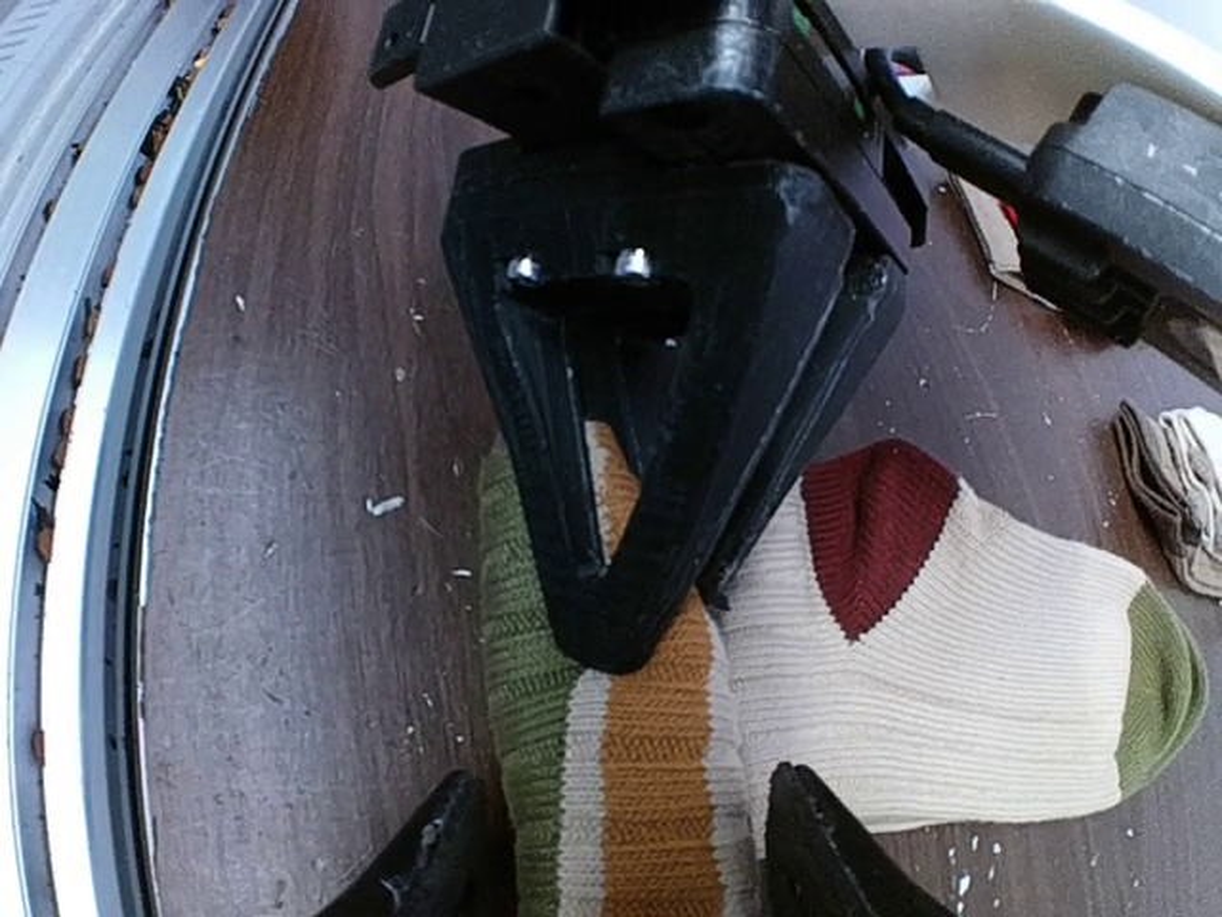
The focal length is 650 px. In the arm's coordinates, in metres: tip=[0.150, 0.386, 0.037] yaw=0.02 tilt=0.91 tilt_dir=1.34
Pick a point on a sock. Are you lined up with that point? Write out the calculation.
Sock: pixel (621, 768)
Where the gripper would land if it went straight down: (629, 802)
Offset right in the image ≈ -0.003 m
Offset up in the image ≈ 0.006 m
Image right, in the arm's axes = (cos(yaw), sin(yaw)) = (cos(0.02), sin(0.02)) = (1.000, 0.020)
Image up, in the arm's axes = (-sin(yaw), cos(yaw)) = (-0.020, 1.000)
Move = offset right × image right + offset up × image up = -0.003 × (1.000, 0.020) + 0.006 × (-0.020, 1.000) = (-0.003, 0.006) m
Target = tip + move = (0.150, 0.386) + (-0.003, 0.006) = (0.147, 0.392) m
Length of the move = √((-0.003)² + 0.006²) = 0.007 m
Lined up (within 0.02 m)? 0.007 < 0.02, so yes
